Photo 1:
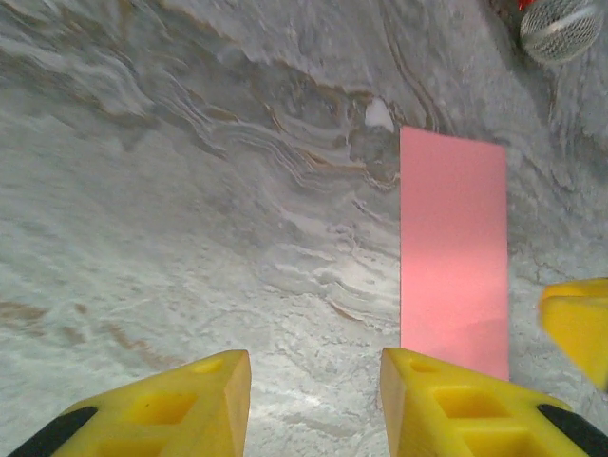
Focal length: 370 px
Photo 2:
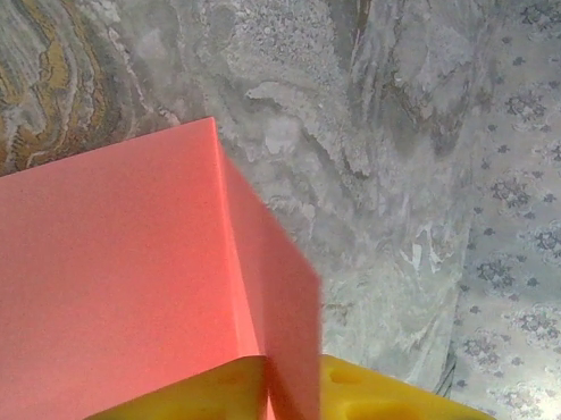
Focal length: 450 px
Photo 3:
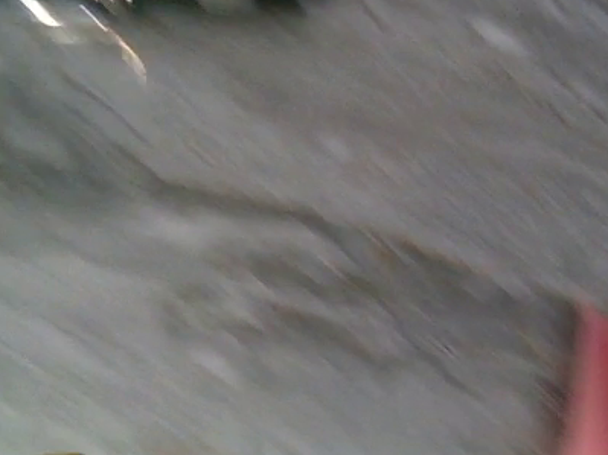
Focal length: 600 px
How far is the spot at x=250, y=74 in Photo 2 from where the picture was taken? 15.1cm
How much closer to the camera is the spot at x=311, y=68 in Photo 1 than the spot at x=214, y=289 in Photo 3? 7.0cm
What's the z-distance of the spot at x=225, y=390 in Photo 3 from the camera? 24.4cm
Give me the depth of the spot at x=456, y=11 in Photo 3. 32.8cm
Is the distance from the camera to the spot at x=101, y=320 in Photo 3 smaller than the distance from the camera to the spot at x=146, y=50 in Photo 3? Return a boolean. True
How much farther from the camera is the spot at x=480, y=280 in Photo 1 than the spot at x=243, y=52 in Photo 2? 11.1cm
